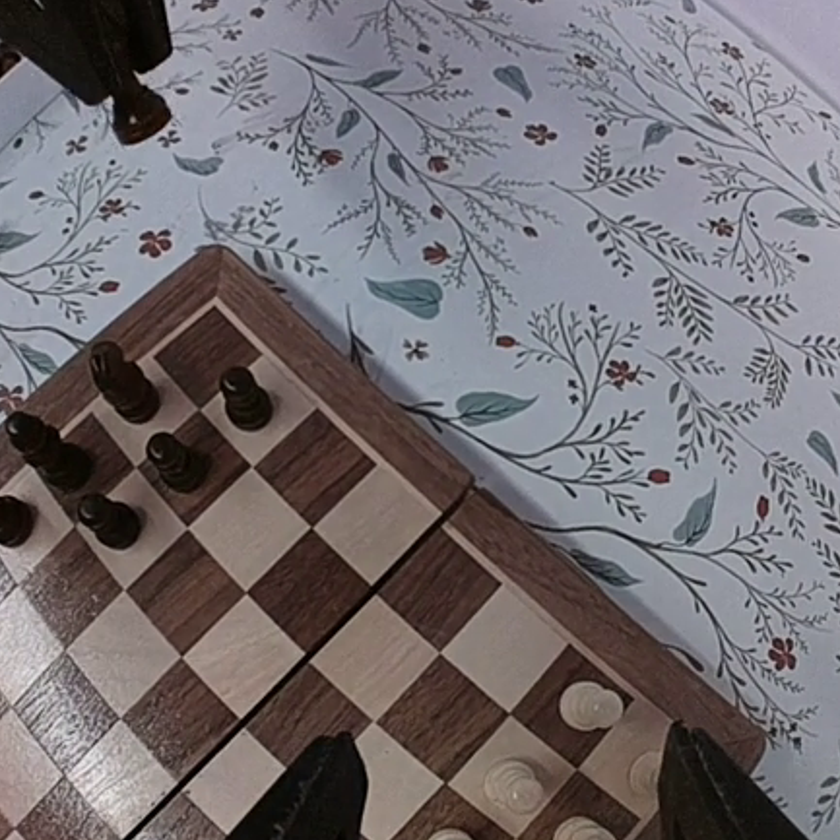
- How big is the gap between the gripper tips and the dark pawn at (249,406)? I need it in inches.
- 6.0 inches, roughly.
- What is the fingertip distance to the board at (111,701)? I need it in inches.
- About 6.1 inches from the board.
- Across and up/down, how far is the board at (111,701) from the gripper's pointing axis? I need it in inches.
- Shift 4.9 inches to the left and 2.6 inches down.
